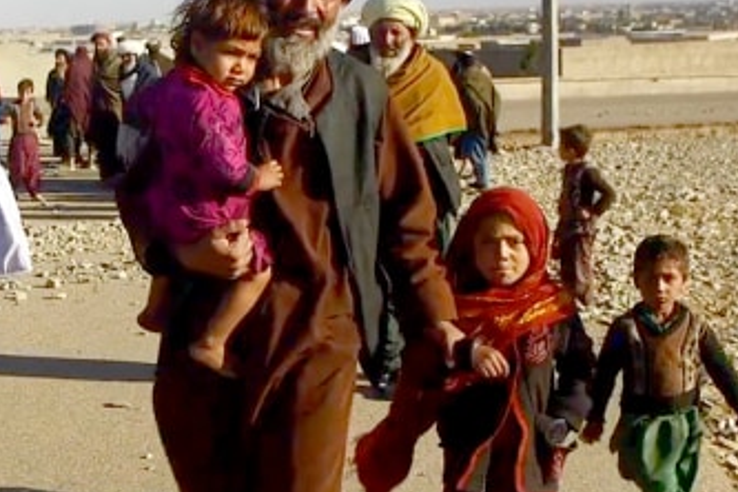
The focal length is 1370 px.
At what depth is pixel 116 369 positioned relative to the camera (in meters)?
7.62

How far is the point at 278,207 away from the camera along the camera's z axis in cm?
319

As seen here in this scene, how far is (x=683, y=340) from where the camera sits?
15.2ft

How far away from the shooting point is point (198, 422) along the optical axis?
327 centimetres

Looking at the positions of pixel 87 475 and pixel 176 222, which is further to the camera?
pixel 87 475

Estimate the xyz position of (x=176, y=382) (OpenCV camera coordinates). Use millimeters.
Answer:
(-467, 329, 3283)

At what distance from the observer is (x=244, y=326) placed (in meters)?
3.20

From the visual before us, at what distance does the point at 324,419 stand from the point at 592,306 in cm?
610

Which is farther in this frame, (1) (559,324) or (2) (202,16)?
(1) (559,324)

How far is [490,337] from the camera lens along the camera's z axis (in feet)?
12.2

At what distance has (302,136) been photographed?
3209 mm

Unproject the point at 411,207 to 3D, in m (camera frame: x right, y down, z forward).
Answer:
(0.10, -0.09, 3.40)

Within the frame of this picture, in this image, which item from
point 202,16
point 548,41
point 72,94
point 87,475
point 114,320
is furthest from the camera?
point 548,41

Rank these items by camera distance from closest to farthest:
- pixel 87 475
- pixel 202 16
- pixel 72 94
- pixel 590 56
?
1. pixel 202 16
2. pixel 87 475
3. pixel 72 94
4. pixel 590 56

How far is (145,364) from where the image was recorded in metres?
7.71

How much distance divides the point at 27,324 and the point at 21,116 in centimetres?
715

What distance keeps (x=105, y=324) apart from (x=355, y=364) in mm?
5725

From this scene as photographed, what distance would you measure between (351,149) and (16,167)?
1302cm

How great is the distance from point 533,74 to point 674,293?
113ft

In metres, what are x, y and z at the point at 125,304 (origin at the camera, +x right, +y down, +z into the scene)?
(-1.68, 0.40, 9.34)

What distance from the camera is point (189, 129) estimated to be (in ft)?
10.1

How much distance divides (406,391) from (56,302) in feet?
20.2

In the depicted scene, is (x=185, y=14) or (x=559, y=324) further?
(x=559, y=324)
